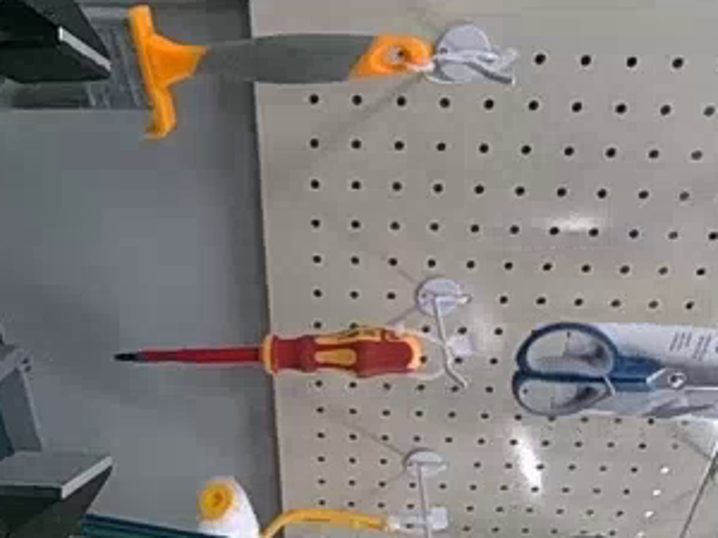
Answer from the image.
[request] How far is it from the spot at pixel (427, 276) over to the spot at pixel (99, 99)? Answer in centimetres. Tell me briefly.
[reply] Straight-line distance, the spot at pixel (427, 276) to the spot at pixel (99, 99): 24.5 cm.
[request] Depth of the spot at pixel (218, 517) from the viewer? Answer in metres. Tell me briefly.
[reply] From where the picture was taken, the spot at pixel (218, 517) is about 0.382 m away.
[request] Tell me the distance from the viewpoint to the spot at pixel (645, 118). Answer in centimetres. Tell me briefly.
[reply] Seen from the camera, the spot at pixel (645, 118) lies at a depth of 33.9 cm.
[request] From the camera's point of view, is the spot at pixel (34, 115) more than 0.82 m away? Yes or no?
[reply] no
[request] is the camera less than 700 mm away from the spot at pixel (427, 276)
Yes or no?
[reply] yes
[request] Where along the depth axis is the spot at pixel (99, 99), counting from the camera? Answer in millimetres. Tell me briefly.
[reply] The spot at pixel (99, 99) appears at a camera distance of 271 mm.
